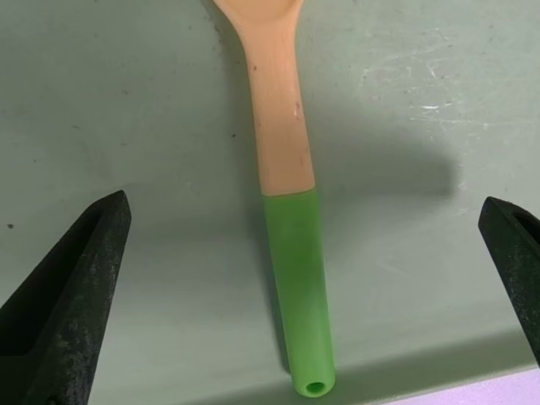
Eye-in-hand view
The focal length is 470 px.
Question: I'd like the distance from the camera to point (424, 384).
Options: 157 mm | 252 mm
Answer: 157 mm

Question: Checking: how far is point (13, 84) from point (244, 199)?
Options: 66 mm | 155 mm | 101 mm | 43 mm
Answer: 66 mm

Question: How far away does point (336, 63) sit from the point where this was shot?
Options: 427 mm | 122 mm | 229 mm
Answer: 122 mm

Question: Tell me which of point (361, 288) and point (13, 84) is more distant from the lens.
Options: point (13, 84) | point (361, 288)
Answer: point (361, 288)

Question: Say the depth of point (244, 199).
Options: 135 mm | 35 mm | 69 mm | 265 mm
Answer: 135 mm

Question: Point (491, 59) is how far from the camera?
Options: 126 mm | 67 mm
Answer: 126 mm

